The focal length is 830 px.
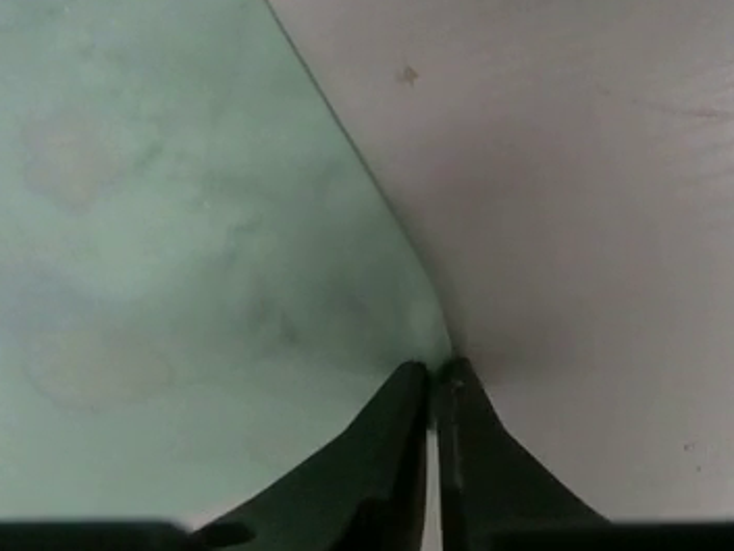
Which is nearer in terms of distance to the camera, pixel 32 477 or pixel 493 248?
pixel 493 248

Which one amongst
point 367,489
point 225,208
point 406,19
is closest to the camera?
point 367,489

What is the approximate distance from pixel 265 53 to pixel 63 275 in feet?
0.20

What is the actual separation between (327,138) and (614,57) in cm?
4.5

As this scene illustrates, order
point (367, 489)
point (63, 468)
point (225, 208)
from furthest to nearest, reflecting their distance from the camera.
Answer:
point (63, 468) > point (225, 208) > point (367, 489)

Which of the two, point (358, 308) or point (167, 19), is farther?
point (358, 308)

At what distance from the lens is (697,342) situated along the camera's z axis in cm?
13.4

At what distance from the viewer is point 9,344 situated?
172 mm

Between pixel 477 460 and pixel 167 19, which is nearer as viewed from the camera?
pixel 477 460

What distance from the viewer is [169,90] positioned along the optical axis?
0.13m

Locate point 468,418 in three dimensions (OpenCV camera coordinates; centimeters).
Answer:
(1.4, 1.9, 11.0)

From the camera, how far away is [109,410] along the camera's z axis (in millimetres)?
177

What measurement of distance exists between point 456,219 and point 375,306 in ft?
0.08

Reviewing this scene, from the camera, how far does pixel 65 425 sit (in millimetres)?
182

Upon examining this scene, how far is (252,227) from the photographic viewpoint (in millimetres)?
143

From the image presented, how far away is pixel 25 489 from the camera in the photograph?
0.20 metres

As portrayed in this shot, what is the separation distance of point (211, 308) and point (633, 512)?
0.297 ft

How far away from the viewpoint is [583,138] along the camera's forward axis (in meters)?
0.12

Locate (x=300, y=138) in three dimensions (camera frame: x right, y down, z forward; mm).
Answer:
(-10, -21, 130)

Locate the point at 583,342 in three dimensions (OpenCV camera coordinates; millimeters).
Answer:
(37, 12, 139)

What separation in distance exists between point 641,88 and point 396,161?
39 millimetres

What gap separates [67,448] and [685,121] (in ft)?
0.47

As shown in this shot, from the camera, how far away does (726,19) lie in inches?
4.17
